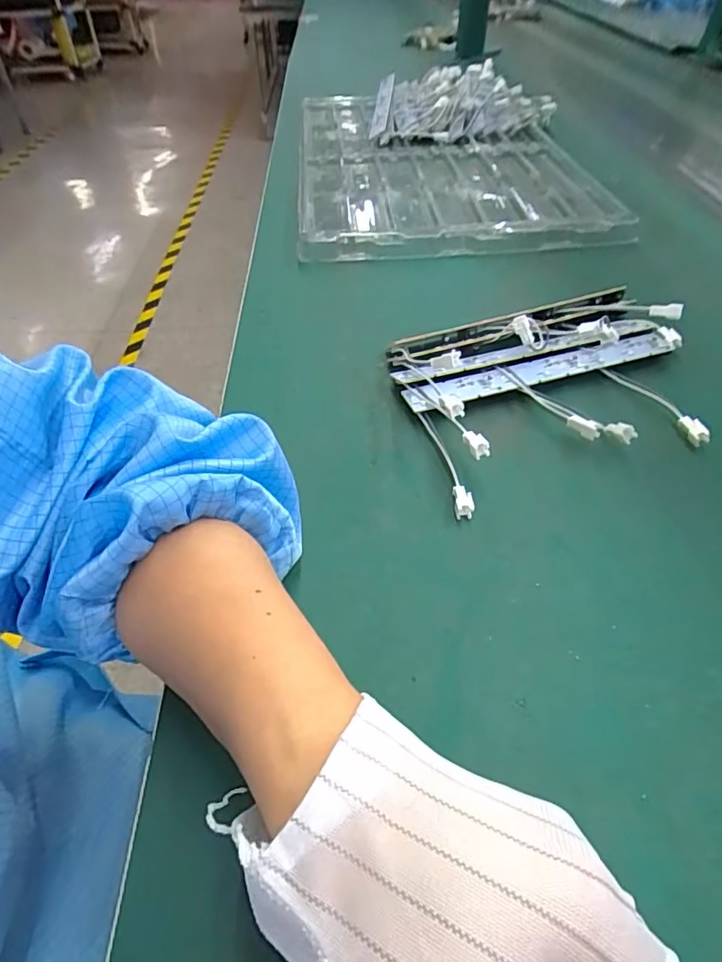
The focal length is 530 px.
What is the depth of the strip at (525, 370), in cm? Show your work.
Endpoints: (405, 402), (678, 339)
Real size ≈ 18.9 cm
Size in pixels = √((678 - 405)² + (402 - 339)²) = 280 px
Distance = focal length · real size / size in pixels = 530 · 18.9 / 280 = 35.8 cm
